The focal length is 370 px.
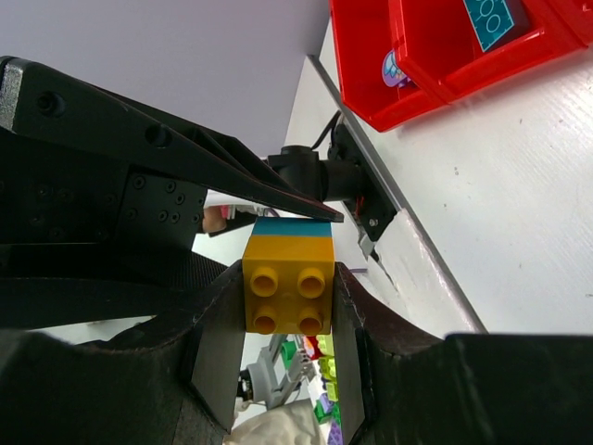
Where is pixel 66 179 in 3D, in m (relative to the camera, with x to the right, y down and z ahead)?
(-0.086, -0.015, 0.130)

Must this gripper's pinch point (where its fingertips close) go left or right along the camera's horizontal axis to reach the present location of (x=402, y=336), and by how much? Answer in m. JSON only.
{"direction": "right", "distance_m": 0.025}

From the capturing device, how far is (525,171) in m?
0.31

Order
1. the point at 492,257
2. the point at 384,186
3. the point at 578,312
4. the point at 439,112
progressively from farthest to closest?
the point at 384,186, the point at 439,112, the point at 492,257, the point at 578,312

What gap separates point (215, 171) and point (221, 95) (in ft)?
2.11

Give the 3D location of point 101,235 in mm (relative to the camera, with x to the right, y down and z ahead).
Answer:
(-83, 6, 149)

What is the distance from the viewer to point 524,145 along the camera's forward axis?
0.31 meters

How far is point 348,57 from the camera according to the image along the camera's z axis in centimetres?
43.2

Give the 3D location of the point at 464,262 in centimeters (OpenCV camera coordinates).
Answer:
(17.0, 4.5, 38.2)

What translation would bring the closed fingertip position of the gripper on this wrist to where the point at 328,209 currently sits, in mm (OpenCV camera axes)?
(16, -23, 6)

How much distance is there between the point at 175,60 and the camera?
640mm

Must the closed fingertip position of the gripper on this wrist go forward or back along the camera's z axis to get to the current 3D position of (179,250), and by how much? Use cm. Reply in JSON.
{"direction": "forward", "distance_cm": 4.1}

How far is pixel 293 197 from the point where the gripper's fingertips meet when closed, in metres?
0.03

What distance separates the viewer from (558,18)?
0.731ft

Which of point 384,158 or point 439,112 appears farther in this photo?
point 384,158

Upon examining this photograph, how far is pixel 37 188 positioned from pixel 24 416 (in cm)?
11.3

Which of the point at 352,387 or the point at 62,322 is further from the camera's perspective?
the point at 62,322

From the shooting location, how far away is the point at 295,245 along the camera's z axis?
0.14 metres

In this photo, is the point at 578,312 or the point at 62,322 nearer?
the point at 62,322

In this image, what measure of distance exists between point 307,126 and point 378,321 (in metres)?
0.68

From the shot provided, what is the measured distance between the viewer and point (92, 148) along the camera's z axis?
0.12 meters

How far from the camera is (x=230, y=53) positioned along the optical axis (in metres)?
0.66

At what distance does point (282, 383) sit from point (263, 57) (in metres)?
0.82

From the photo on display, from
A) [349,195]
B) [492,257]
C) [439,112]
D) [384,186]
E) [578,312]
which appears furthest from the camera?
[349,195]

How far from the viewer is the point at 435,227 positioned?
419mm

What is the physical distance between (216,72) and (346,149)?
0.31m

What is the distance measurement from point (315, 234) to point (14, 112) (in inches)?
4.05
